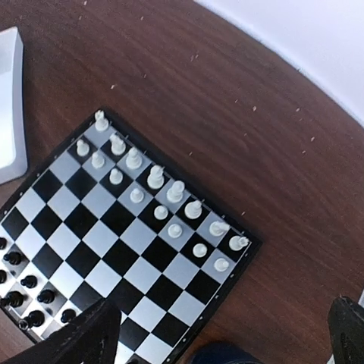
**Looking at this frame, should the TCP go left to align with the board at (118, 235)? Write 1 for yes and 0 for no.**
1

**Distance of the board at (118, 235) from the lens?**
The camera sees the board at (118, 235) at a depth of 0.271 m.

